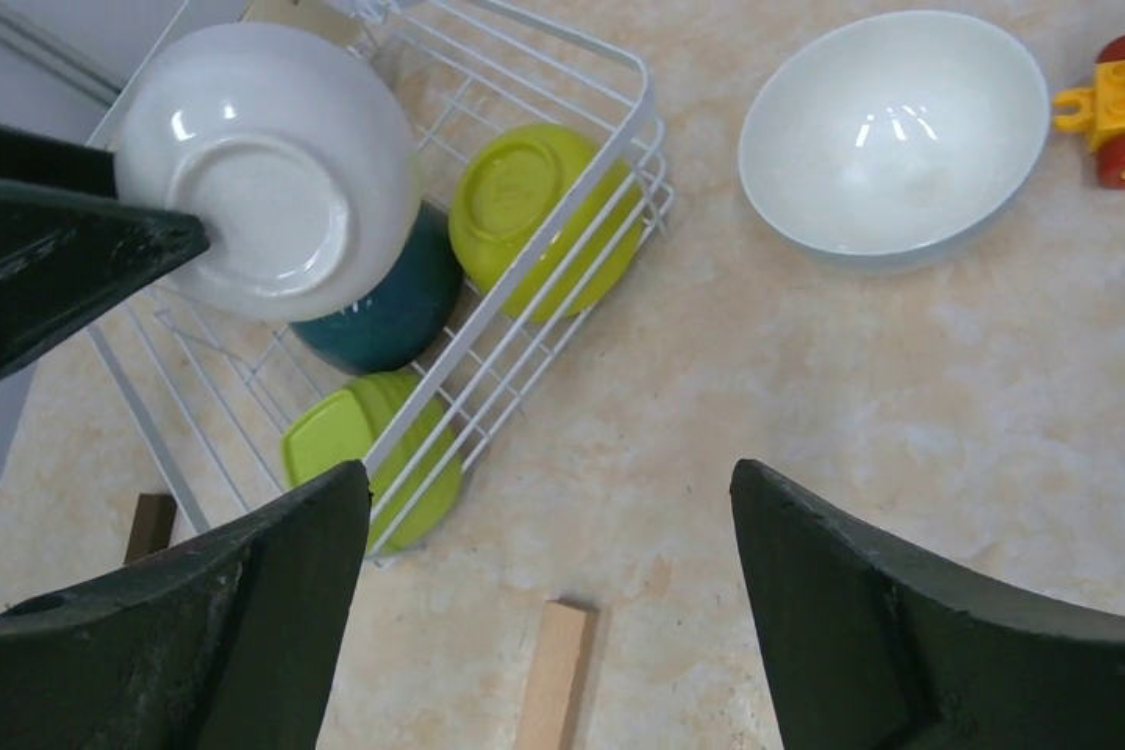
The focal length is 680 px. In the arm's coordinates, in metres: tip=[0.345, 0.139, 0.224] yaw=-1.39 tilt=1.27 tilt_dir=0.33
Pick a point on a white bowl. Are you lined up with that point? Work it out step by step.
White bowl: at (266, 144)
Where the gripper would land if lowered straight down: (753, 562)
Offset right in the image ≈ -0.093 m
Offset up in the image ≈ 0.113 m
Image right, in the arm's axes = (cos(yaw), sin(yaw)) = (cos(-1.39), sin(-1.39)) = (0.180, -0.984)
Image up, in the arm's axes = (-sin(yaw), cos(yaw)) = (0.984, 0.180)
Move = offset right * image right + offset up * image up = -0.093 * (0.180, -0.984) + 0.113 * (0.984, 0.180) = (0.094, 0.112) m
New position = tip + move = (0.345, 0.139) + (0.094, 0.112) = (0.439, 0.251) m
Length of the move = sqrt(0.094^2 + 0.112^2) = 0.146 m
Lined up (within 0.02 m)? 0.146 >= 0.02, so no
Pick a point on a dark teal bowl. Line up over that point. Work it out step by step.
Dark teal bowl: at (371, 336)
Where the gripper would land if lowered straight down: (753, 562)
Offset right in the image ≈ -0.189 m
Offset up in the image ≈ 0.128 m
Image right, in the arm's axes = (cos(yaw), sin(yaw)) = (cos(-1.39), sin(-1.39)) = (0.180, -0.984)
Image up, in the arm's axes = (-sin(yaw), cos(yaw)) = (0.984, 0.180)
Move = offset right * image right + offset up * image up = -0.189 * (0.180, -0.984) + 0.128 * (0.984, 0.180) = (0.092, 0.209) m
New position = tip + move = (0.345, 0.139) + (0.092, 0.209) = (0.437, 0.348) m
Length of the move = sqrt(0.092^2 + 0.209^2) = 0.228 m
Lined up before moving (within 0.02 m)? 0.228 >= 0.02, so no
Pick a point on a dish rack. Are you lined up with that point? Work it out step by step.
Dish rack: at (486, 69)
Where the gripper would land if lowered straight down: (753, 562)
Offset right in the image ≈ -0.154 m
Offset up in the image ≈ 0.360 m
Image right, in the arm's axes = (cos(yaw), sin(yaw)) = (cos(-1.39), sin(-1.39)) = (0.180, -0.984)
Image up, in the arm's axes = (-sin(yaw), cos(yaw)) = (0.984, 0.180)
Move = offset right * image right + offset up * image up = -0.154 * (0.180, -0.984) + 0.360 * (0.984, 0.180) = (0.327, 0.216) m
New position = tip + move = (0.345, 0.139) + (0.327, 0.216) = (0.672, 0.355) m
Length of the move = sqrt(0.327^2 + 0.216^2) = 0.392 m
Lined up (within 0.02 m)? 0.392 >= 0.02, so no
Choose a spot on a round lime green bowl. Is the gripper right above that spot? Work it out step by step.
Round lime green bowl: at (519, 175)
Where the gripper would land if lowered straight down: (753, 562)
Offset right in the image ≈ -0.084 m
Offset up in the image ≈ 0.193 m
Image right, in the arm's axes = (cos(yaw), sin(yaw)) = (cos(-1.39), sin(-1.39)) = (0.180, -0.984)
Image up, in the arm's axes = (-sin(yaw), cos(yaw)) = (0.984, 0.180)
Move = offset right * image right + offset up * image up = -0.084 * (0.180, -0.984) + 0.193 * (0.984, 0.180) = (0.175, 0.117) m
New position = tip + move = (0.345, 0.139) + (0.175, 0.117) = (0.520, 0.256) m
Length of the move = sqrt(0.175^2 + 0.117^2) = 0.211 m
Lined up (within 0.02 m)? 0.211 >= 0.02, so no
